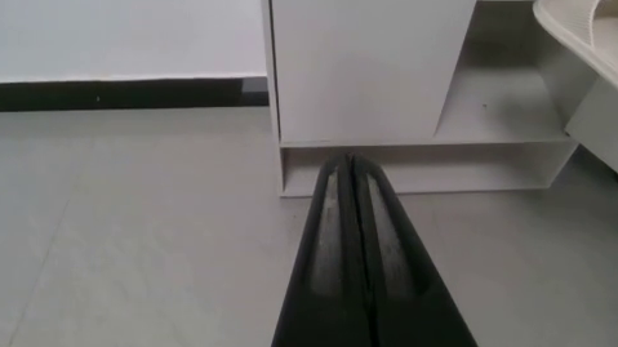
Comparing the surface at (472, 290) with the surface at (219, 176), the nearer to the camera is the surface at (472, 290).
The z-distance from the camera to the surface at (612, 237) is 726 millimeters.
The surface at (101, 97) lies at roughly 856 millimeters from the camera.
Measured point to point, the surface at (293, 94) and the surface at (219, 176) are 271 millimeters apart.
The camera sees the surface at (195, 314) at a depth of 620 millimeters.
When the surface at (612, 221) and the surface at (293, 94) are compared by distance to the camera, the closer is the surface at (293, 94).
